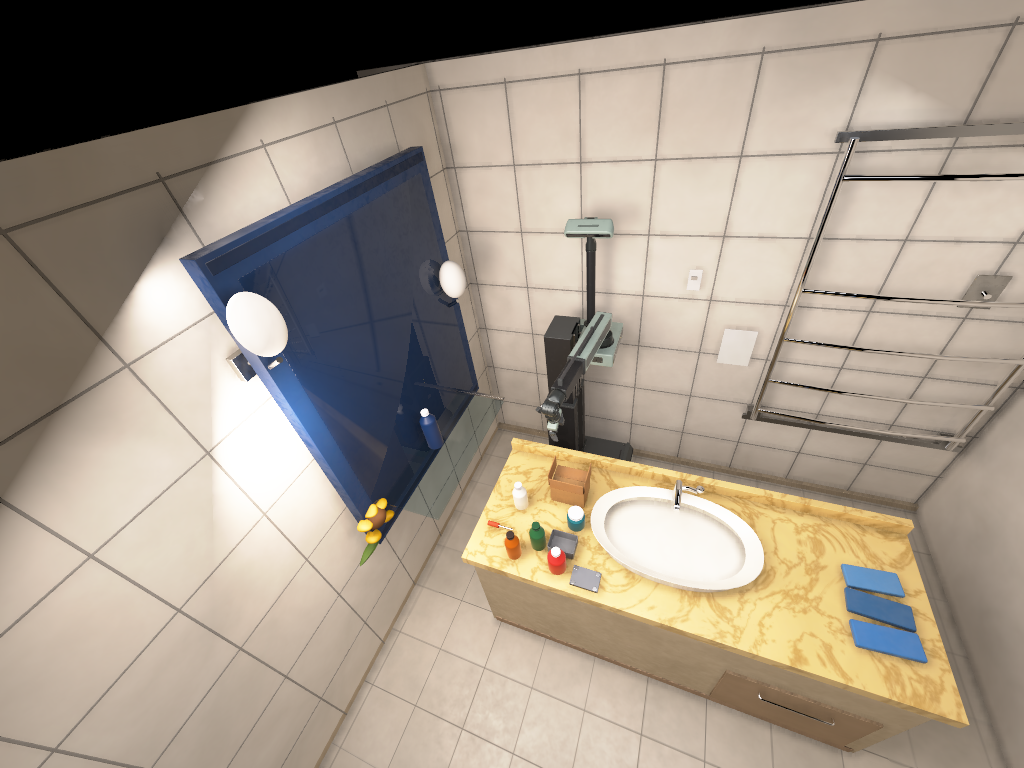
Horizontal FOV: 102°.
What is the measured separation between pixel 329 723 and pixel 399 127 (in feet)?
10.29

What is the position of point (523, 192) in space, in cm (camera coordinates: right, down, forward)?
(6.7, -111.6, 241.1)

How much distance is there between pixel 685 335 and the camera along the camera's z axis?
2632 millimetres

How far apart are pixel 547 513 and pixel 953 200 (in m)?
2.29

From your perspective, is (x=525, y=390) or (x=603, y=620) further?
(x=525, y=390)

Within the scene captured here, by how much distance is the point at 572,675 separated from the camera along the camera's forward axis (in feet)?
7.78

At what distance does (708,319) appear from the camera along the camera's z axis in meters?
2.51

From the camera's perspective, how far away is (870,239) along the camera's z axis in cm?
195.6

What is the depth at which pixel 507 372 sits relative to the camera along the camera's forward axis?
135.08 inches

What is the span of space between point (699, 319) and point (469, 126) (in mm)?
1737

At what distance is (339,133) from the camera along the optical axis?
172.2 cm

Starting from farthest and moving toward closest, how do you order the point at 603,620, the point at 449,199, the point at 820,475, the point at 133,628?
the point at 820,475
the point at 449,199
the point at 603,620
the point at 133,628

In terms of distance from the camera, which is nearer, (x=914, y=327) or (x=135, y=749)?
(x=135, y=749)

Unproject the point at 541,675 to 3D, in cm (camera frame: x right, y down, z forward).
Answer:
(17.0, 168.2, 238.8)

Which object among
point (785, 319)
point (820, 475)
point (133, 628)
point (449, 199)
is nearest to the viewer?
point (133, 628)

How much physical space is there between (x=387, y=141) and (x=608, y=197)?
1167 millimetres

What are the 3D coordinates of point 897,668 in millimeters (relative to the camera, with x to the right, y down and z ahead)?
(1425, 1052, 1530)

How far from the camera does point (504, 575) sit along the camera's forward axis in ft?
6.62

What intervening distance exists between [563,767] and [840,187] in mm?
3035

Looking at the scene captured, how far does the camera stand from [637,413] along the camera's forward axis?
320.8cm

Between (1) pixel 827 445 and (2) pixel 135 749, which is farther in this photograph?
(1) pixel 827 445

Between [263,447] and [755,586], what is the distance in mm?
2129

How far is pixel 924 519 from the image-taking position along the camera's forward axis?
272.9 cm
